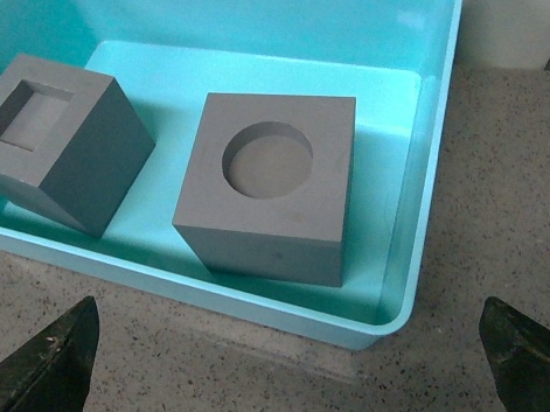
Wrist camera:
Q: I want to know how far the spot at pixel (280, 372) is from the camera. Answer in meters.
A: 0.285 m.
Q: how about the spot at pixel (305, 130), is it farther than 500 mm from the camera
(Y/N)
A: N.
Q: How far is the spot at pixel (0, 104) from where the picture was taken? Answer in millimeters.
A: 307 mm.
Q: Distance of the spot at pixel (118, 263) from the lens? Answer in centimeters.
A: 21.9 cm.
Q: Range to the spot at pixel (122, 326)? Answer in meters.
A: 0.311 m.
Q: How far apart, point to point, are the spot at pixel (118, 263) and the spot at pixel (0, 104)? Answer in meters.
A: 0.174 m.
